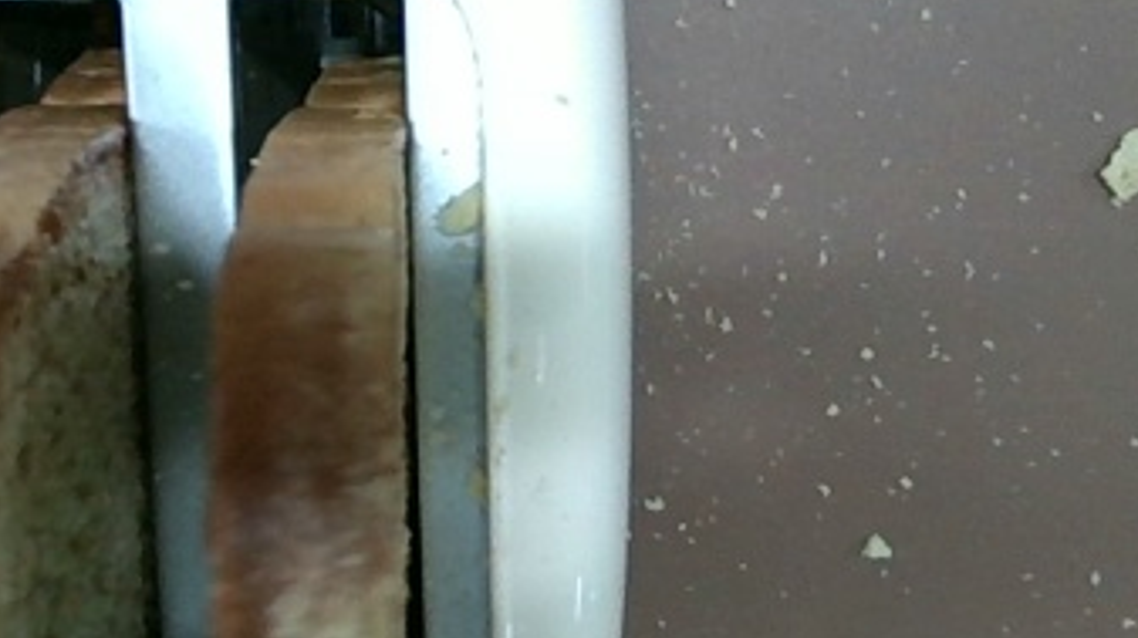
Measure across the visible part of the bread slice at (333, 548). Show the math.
Physical size ≈ 1.8 cm
Edge pixels: (211, 548), (406, 548)
Size in pixels = 406 - 211 = 195 px
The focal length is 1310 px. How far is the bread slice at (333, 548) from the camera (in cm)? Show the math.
Depth = focal length × physical size / size in pixels = 1310 × 1.8 / 195 = 12.1 cm
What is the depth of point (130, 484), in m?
0.194
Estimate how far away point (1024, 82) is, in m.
0.340
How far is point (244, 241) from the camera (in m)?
0.132
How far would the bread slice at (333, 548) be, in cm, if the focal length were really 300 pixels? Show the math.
Depth = focal length × physical size / size in pixels = 300 × 1.8 / 195 = 2.8 cm
